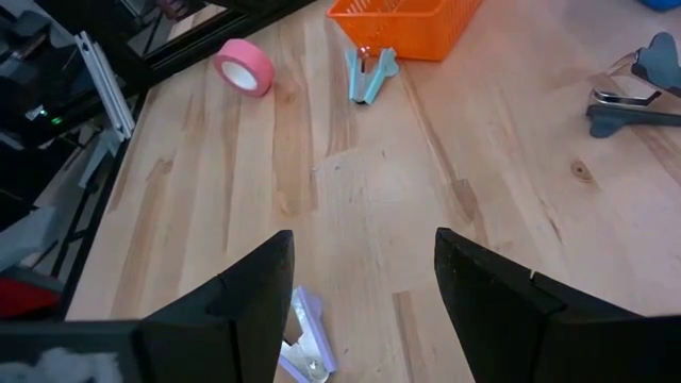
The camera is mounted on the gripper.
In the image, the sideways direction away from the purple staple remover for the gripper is right.
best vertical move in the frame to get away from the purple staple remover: up
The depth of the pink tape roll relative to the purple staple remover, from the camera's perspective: farther.
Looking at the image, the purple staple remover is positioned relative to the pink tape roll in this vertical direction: down.
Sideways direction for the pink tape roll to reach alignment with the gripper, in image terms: right.
